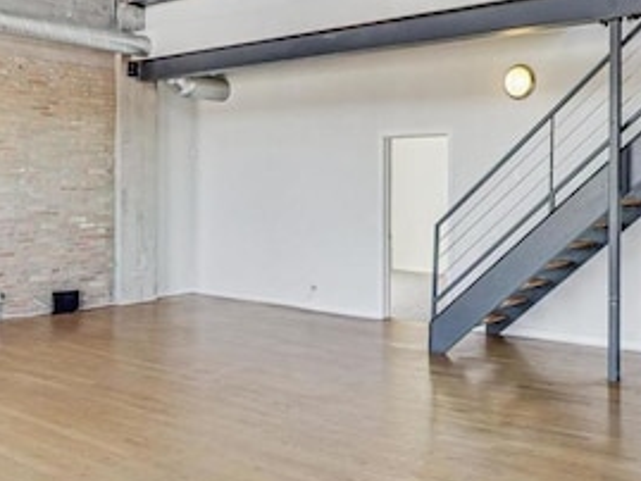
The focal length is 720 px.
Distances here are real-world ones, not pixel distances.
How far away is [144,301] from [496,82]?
511cm

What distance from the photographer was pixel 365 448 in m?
4.08

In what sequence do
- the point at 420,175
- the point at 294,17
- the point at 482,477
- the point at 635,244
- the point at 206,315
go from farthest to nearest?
the point at 420,175 → the point at 206,315 → the point at 294,17 → the point at 635,244 → the point at 482,477

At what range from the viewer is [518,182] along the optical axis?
6361mm

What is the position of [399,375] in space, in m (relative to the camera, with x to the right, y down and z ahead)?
(0.62, 0.99, 5.51)

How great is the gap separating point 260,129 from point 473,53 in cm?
308

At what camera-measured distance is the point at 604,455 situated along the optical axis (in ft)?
12.0

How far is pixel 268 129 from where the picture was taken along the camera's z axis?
8.78 meters

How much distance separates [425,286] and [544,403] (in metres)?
5.35

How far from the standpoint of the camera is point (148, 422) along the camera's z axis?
4.81 m

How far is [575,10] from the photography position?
461 cm

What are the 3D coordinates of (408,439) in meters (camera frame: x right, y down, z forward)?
(0.52, 1.10, 4.16)

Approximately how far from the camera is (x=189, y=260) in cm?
981

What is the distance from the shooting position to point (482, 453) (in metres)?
3.86

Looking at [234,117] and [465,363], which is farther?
[234,117]

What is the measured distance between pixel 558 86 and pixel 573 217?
4.96 ft

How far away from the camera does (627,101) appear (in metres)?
5.61

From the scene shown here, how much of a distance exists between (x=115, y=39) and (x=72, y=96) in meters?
0.86

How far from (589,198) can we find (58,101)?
611 cm

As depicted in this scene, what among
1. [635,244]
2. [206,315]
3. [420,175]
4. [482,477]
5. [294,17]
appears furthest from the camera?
[420,175]

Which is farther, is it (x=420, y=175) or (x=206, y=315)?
(x=420, y=175)

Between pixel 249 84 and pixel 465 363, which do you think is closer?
pixel 465 363

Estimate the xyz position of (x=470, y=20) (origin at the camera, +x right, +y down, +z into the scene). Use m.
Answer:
(1.13, -1.67, 5.24)
